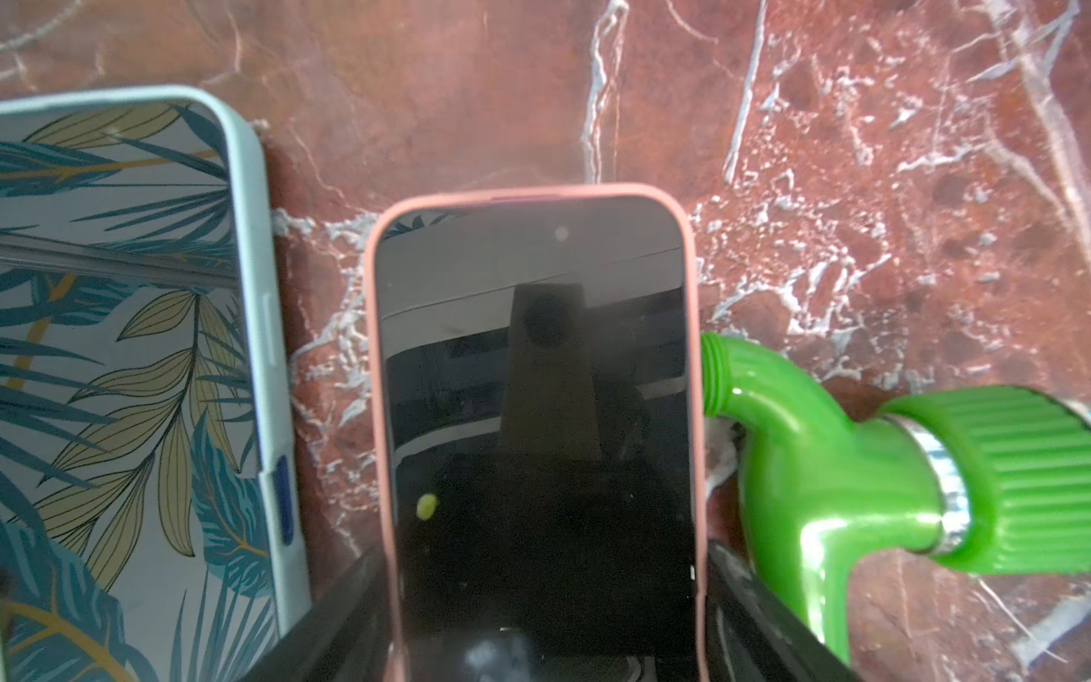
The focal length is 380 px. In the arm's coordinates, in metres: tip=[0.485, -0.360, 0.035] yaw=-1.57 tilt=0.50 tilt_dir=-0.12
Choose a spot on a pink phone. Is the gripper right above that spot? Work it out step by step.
Pink phone: at (471, 353)
Spot straight below the gripper: (542, 531)
Offset right in the picture ≈ -0.017 m
Offset up in the picture ≈ 0.048 m
Picture right, in the arm's axes = (cos(yaw), sin(yaw)) = (cos(-1.57), sin(-1.57)) = (0.001, -1.000)
Picture up, in the arm's axes = (-sin(yaw), cos(yaw)) = (1.000, 0.001)
Move = offset right × picture right + offset up × picture up = -0.017 × (0.001, -1.000) + 0.048 × (1.000, 0.001) = (0.048, 0.017) m
Target = tip + move = (0.485, -0.360) + (0.048, 0.017) = (0.533, -0.343) m
Length of the move = √(0.048² + 0.017²) = 0.051 m
Lined up (within 0.02 m)? 0.051 ≥ 0.02, so no
